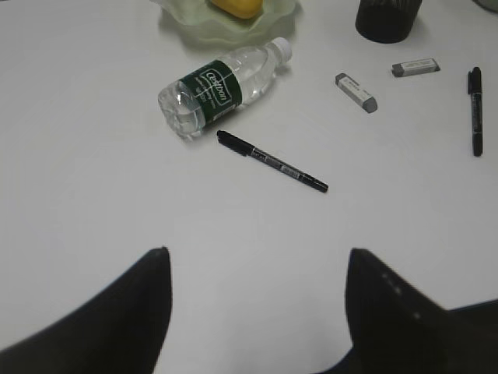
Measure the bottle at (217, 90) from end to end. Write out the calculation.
Physical size ≈ 17.7 cm
Endpoints: (166, 119), (291, 50)
Size in the image = √((291 − 166)² + (119 − 50)²) = 143 px
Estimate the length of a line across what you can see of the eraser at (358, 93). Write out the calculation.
Physical size ≈ 6.5 cm
Endpoints: (338, 76), (376, 110)
Size in the image = √((376 − 338)² + (110 − 76)²) = 51 px
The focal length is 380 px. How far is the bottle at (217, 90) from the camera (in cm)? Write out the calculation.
Distance from the camera = focal length × physical size ÷ size in the image = 380 × 17.7 ÷ 143 = 47.0 cm
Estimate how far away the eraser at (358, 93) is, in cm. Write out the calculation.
Distance from the camera = focal length × physical size ÷ size in the image = 380 × 6.5 ÷ 51 = 48.4 cm
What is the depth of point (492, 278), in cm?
35.1
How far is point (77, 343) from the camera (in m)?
0.070
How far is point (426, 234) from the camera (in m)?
0.375
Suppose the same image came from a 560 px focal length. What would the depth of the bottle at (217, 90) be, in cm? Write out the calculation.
Distance from the camera = focal length × physical size ÷ size in the image = 560 × 17.7 ÷ 143 = 69.3 cm
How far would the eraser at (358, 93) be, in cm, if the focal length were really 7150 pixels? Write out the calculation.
Distance from the camera = focal length × physical size ÷ size in the image = 7150 × 6.5 ÷ 51 = 911.3 cm
